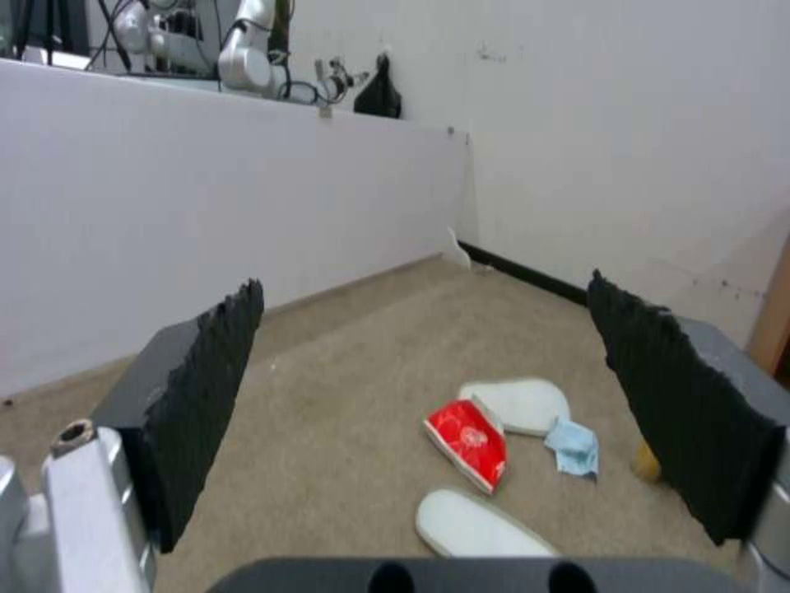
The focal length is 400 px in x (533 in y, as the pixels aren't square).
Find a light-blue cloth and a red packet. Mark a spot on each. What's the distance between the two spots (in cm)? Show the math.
Light-blue cloth: pixel (574, 443), depth: about 78.7 cm
Red packet: pixel (465, 429), depth: about 75.4 cm
Offset in the image plane: about 22.3 cm
Depth offset = 78.7 - 75.4 = 3.3 cm
Straight-line distance = sqrt(offset in the image plane^2 + depth offset^2) = sqrt(22.3^2 + 3.3^2) = 22.5 cm
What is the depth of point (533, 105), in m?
1.574
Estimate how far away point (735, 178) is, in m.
1.239
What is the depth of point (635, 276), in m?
1.426
